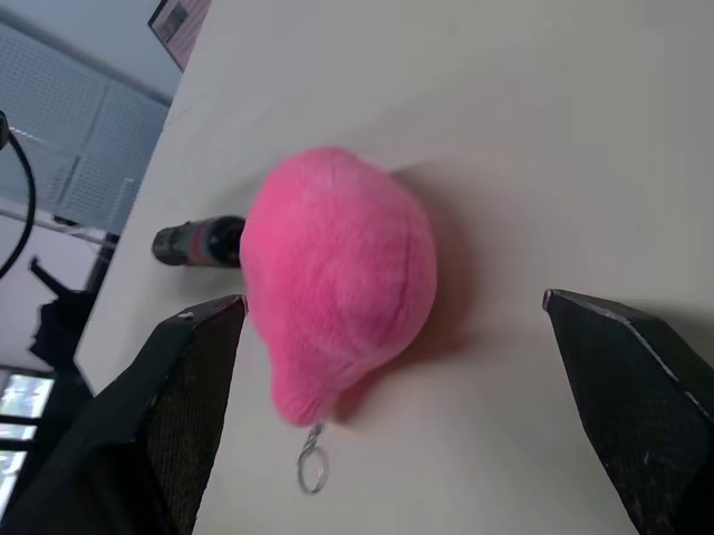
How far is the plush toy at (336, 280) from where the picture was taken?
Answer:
The depth is 11.9 centimeters.
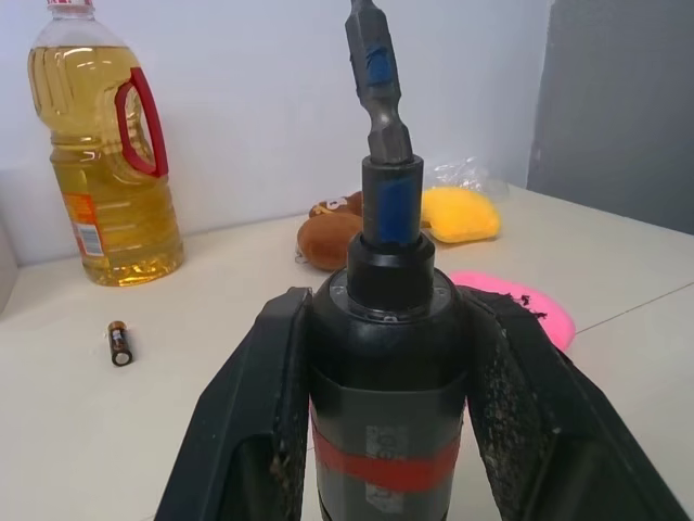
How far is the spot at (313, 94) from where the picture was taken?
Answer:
The depth is 55.3 centimeters.
